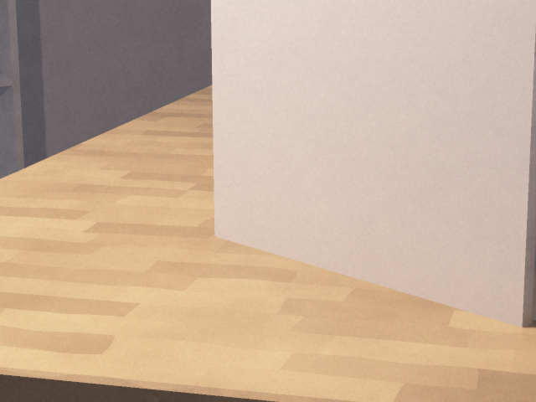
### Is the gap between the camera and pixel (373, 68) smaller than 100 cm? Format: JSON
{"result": true}

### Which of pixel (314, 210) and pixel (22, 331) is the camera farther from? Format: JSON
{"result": "pixel (314, 210)"}

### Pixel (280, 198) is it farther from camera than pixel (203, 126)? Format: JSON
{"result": false}

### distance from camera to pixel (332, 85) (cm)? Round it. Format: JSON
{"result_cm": 54}

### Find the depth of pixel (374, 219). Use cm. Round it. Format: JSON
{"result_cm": 53}

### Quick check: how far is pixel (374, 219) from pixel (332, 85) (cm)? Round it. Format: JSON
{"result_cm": 6}

